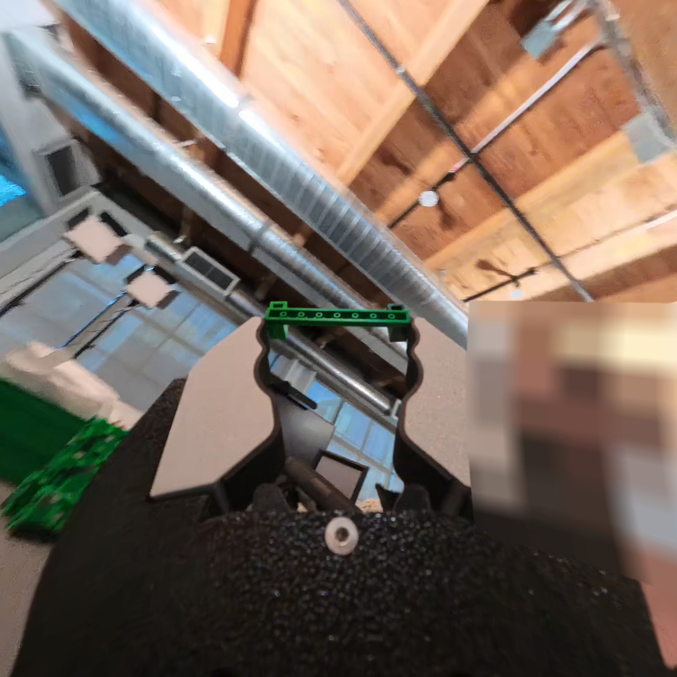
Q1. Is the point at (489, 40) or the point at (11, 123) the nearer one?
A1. the point at (489, 40)

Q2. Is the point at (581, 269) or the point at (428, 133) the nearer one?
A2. the point at (428, 133)

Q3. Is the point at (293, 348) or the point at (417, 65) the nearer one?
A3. the point at (417, 65)

